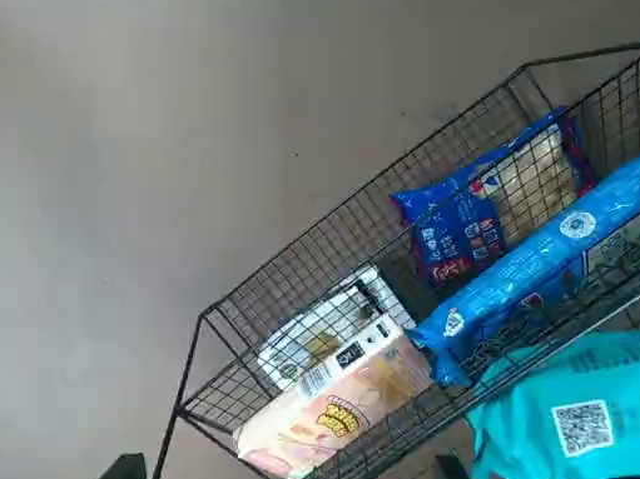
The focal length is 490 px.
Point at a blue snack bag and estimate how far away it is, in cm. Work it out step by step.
Location: (466, 319)
Edges: (538, 229), (582, 281)
Apparent span = √((582 − 538)² + (281 − 229)²) = 68 px
Physical span ≈ 4.7 cm
Distance from the camera = focal length × physical span ÷ apparent span = 490 × 4.7 ÷ 68 = 33.9 cm
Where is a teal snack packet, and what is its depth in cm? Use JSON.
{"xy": [623, 405], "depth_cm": 14.4}
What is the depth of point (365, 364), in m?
0.351
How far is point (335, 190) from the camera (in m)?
0.532
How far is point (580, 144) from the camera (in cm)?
46.7
